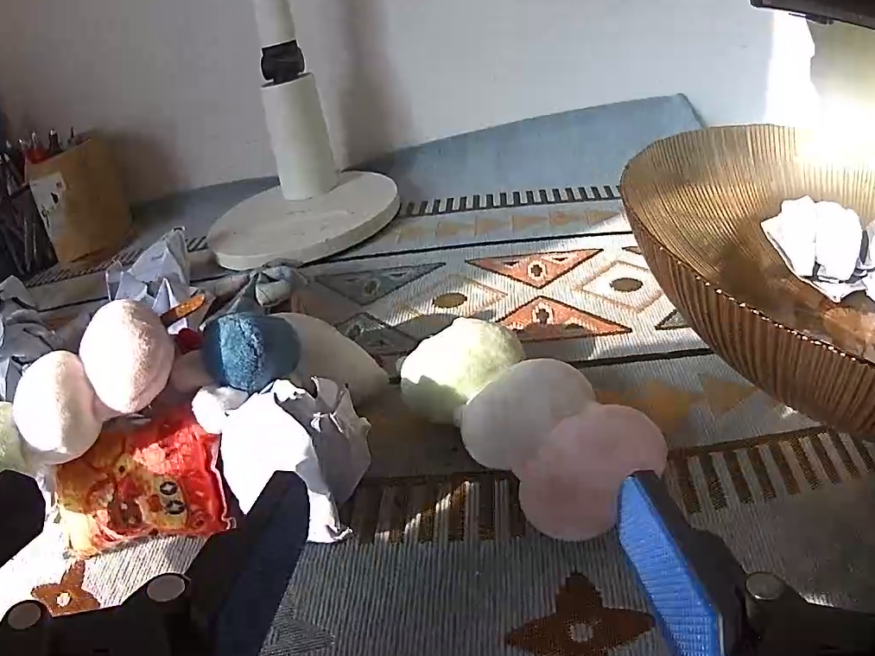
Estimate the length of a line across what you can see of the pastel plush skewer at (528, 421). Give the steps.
Real span ≈ 4.8 cm
Opposite edges: (486, 466), (577, 371)
Span in pixels = √((577 - 486)² + (466 - 371)²) = 132 px
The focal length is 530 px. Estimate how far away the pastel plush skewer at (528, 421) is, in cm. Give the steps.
Distance from the camera = focal length · real span / span in pixels = 530 · 4.8 / 132 = 19.3 cm
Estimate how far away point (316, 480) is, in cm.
15.7
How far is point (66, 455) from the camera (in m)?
0.154
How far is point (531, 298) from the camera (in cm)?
28.8
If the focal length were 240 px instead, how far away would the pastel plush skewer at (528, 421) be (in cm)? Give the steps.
Distance from the camera = focal length · real span / span in pixels = 240 · 4.8 / 132 = 8.7 cm
